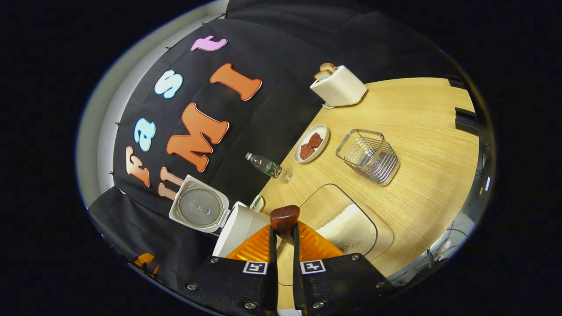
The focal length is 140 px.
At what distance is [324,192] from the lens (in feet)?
1.216

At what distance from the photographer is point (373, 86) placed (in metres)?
0.388

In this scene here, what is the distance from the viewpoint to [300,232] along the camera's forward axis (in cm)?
11.0

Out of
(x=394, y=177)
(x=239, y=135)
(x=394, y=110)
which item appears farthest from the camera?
(x=239, y=135)

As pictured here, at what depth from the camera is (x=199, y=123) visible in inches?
26.40

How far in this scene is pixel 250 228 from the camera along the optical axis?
31.2cm

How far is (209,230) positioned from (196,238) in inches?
23.39

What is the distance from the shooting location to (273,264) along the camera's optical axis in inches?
2.63

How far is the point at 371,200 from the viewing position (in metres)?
0.234

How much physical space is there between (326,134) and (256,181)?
54.2 centimetres

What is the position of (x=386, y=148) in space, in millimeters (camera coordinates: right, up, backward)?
(184, 25, -199)

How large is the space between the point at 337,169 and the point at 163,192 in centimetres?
114.7

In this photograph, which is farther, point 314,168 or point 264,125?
point 264,125

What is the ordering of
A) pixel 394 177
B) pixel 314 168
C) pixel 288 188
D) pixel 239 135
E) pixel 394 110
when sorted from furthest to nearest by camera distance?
pixel 239 135
pixel 288 188
pixel 314 168
pixel 394 110
pixel 394 177

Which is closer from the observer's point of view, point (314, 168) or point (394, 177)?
point (394, 177)

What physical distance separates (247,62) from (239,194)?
92.9cm

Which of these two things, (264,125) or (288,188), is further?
(264,125)

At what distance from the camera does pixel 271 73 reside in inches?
25.79

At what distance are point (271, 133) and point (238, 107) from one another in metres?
0.254

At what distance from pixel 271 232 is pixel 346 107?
0.596m

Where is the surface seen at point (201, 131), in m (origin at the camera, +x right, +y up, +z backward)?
(-0.455, 0.191, -0.685)

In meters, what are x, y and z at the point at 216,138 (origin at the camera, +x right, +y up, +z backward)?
(-0.366, 0.140, -0.721)

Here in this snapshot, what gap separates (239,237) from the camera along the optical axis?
0.293 metres
